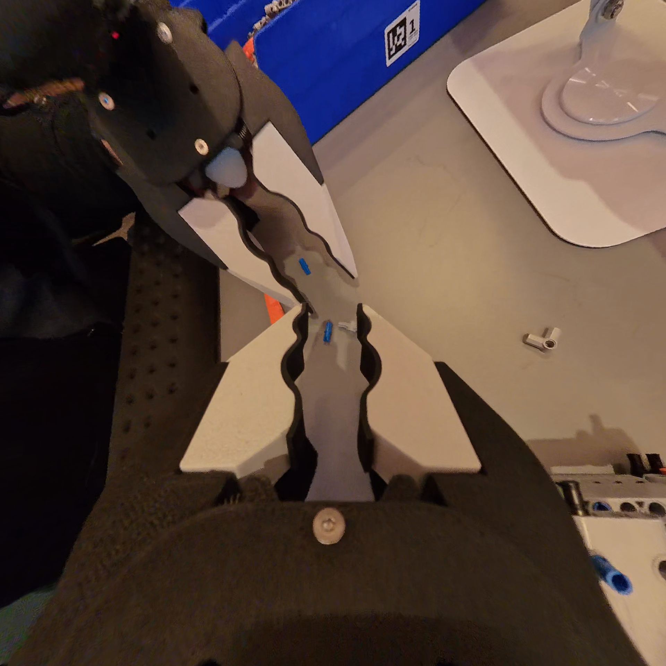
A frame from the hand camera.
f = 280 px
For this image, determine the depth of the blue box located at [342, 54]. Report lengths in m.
approximately 0.240 m
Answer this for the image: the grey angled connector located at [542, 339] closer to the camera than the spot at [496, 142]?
yes
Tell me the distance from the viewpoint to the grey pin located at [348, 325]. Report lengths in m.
approximately 0.220 m
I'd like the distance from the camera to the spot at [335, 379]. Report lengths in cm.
approximately 21.4 cm
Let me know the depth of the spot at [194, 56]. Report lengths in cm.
approximately 12.8 cm
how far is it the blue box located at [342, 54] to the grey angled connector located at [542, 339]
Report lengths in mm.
approximately 281 mm
